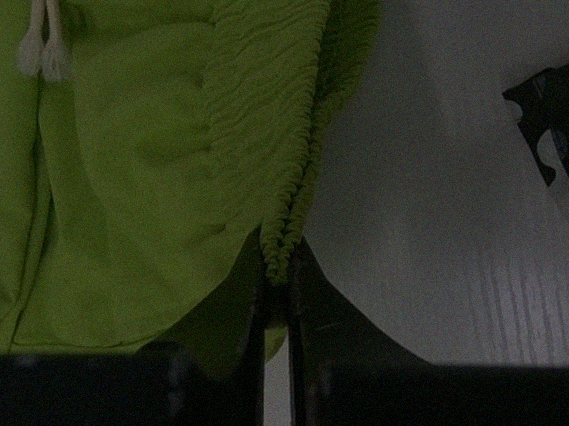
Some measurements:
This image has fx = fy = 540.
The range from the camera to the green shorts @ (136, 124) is 0.221 m.
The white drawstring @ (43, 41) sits 0.259 m from the camera.
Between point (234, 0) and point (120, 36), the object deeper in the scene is point (120, 36).
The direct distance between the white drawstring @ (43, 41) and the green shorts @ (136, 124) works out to 0.082 m.
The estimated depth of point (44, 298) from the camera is 0.309 m.
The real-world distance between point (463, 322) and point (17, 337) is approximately 0.262 m.
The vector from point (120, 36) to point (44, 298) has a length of 0.161 m.
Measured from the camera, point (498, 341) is 0.204 m away.
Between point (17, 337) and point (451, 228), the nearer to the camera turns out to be point (451, 228).
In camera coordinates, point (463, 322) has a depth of 0.210 m.
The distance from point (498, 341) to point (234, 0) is 0.163 m.
